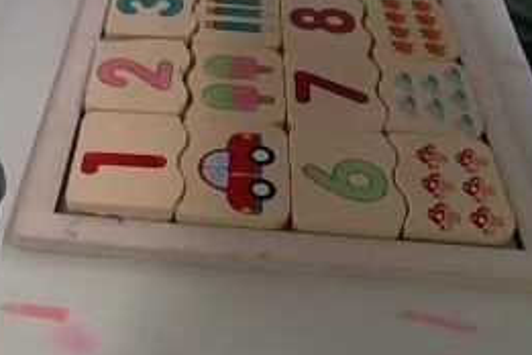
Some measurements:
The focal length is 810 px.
**Question:** Tell me if the tile @ (x=125, y=174) is wider than 40mm. (yes/no)
**Answer:** no

